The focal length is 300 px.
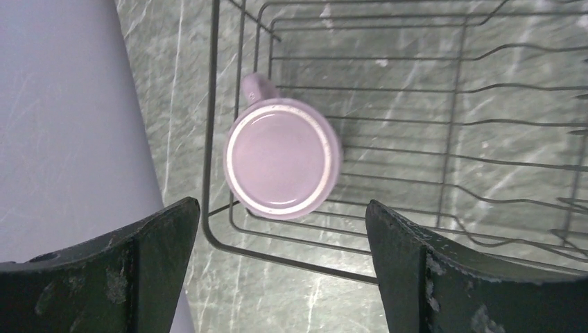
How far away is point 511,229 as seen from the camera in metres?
0.302

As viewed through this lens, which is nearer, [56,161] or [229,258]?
[56,161]

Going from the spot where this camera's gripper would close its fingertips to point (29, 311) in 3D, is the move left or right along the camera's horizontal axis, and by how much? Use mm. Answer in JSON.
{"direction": "left", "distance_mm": 44}

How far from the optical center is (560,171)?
285 mm

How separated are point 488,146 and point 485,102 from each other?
0.144 ft

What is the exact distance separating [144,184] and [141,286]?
1.201ft

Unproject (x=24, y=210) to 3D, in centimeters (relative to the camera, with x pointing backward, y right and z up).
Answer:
(-28.5, -25.9, -4.1)

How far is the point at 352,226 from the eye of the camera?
34.9 centimetres

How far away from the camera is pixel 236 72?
1.214 ft

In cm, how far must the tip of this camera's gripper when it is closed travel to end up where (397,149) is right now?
20.7

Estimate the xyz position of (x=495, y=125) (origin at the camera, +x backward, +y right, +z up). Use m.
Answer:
(-0.297, 0.203, 0.043)

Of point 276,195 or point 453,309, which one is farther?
point 276,195

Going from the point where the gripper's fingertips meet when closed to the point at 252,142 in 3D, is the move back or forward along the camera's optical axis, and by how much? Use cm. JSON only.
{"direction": "forward", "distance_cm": 10.6}

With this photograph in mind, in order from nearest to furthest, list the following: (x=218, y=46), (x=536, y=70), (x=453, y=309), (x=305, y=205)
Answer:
(x=453, y=309) < (x=305, y=205) < (x=536, y=70) < (x=218, y=46)

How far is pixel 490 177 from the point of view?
0.303 metres

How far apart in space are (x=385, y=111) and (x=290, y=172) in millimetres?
144

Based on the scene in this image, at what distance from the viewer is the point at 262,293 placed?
1.284ft

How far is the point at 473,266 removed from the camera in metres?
0.069

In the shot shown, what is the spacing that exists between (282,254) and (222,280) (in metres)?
0.098

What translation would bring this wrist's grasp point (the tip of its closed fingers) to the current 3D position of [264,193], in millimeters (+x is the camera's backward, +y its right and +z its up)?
(-107, -18, -4)

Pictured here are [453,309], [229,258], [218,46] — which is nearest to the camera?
[453,309]

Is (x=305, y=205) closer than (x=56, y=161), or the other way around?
(x=305, y=205)

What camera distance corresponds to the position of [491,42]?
0.291 m

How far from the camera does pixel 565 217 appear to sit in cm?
28.8

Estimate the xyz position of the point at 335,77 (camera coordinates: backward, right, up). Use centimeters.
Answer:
(-33.7, 4.7, 10.2)

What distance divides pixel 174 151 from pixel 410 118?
0.302 meters

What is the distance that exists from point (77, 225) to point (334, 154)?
11.69 inches
